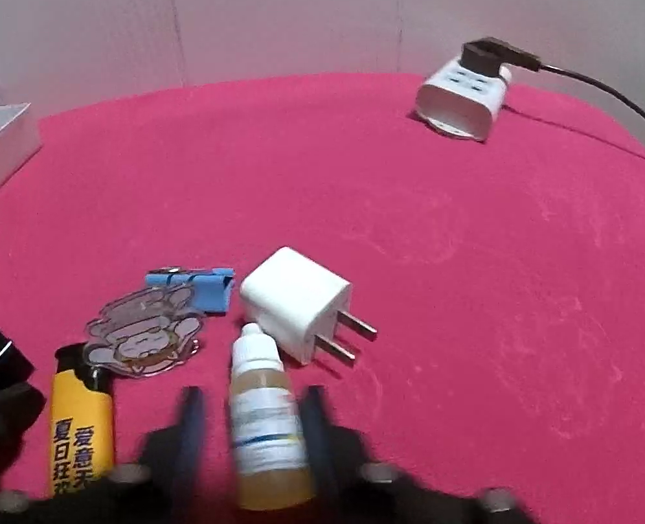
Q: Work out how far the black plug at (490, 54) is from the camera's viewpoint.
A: 26.7 cm.
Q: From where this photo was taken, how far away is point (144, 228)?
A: 18.7 cm.
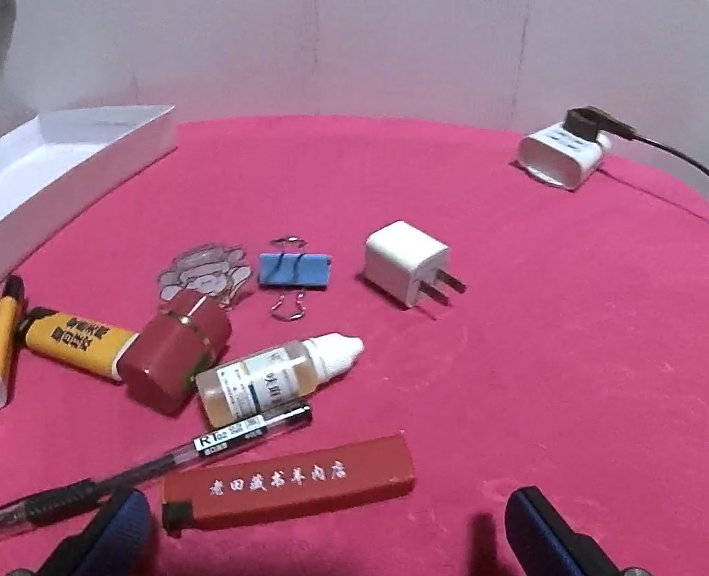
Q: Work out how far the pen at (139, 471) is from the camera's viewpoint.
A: 12.2 cm.
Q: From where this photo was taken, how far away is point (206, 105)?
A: 40.2 cm.
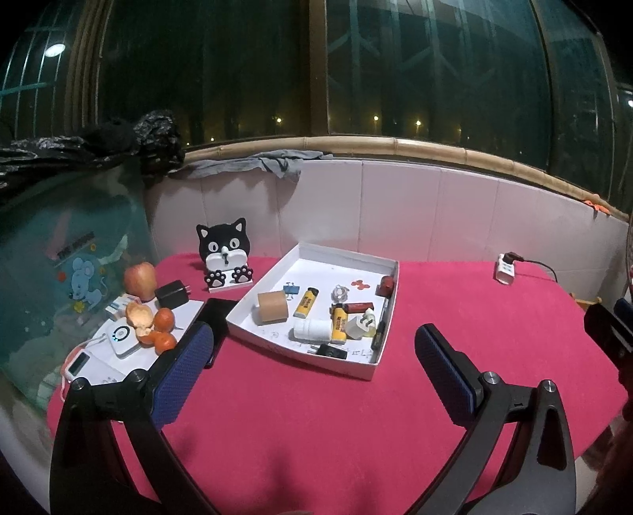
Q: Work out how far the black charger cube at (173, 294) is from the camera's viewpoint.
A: 43.0 cm.
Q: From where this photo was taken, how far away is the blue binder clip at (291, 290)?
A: 49.7 cm.
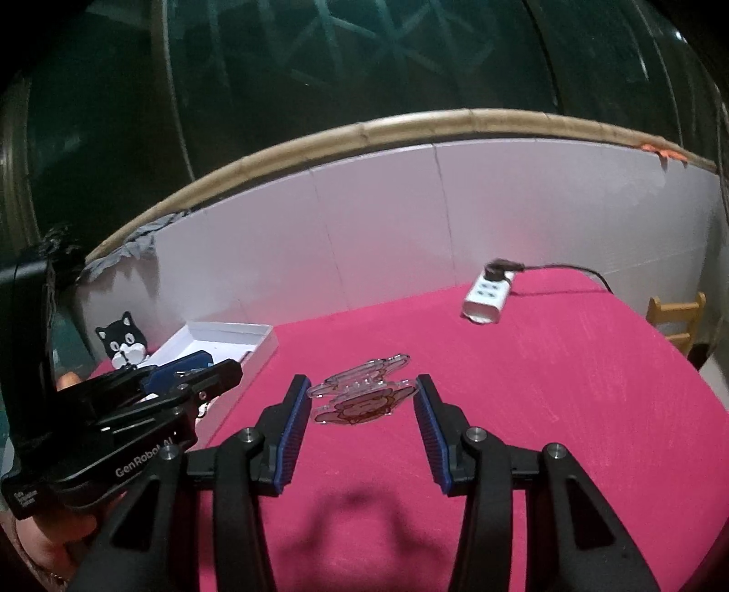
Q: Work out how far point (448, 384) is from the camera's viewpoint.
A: 29.6 cm.
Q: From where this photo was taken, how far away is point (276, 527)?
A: 18.5 cm.
